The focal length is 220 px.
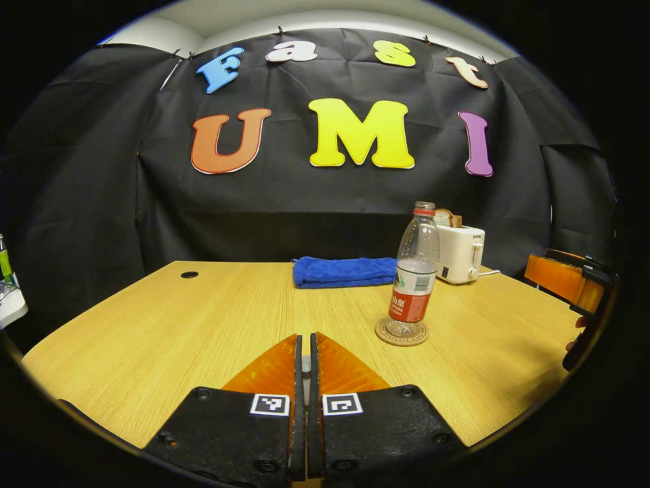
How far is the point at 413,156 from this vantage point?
630mm

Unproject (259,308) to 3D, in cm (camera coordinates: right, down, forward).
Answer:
(-12.1, 13.8, 37.7)

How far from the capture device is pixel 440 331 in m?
0.296

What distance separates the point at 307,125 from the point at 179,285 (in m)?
0.672

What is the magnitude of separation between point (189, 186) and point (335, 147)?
0.526 meters

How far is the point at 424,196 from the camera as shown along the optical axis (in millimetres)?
653

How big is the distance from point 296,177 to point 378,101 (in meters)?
0.448

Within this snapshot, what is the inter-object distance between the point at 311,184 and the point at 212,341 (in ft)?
1.825

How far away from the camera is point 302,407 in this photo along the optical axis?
0.064 meters

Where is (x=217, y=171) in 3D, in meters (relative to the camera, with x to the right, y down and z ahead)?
(-0.362, -0.286, 0.633)

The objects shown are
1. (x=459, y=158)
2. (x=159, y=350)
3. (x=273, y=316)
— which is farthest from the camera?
(x=459, y=158)

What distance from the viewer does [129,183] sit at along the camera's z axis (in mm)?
547

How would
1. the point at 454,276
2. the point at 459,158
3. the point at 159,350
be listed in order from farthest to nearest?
the point at 459,158 > the point at 454,276 > the point at 159,350

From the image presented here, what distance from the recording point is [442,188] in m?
0.644

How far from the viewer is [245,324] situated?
31.9 cm

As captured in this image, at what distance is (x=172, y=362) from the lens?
0.618ft

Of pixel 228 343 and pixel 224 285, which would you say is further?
pixel 224 285

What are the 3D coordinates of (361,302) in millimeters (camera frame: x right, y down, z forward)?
(75, 134, 419)

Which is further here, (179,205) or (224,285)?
(179,205)

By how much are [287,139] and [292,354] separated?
709mm

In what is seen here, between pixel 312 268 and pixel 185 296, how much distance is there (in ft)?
1.045

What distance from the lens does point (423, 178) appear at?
0.641 m

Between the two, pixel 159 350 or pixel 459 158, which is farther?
pixel 459 158
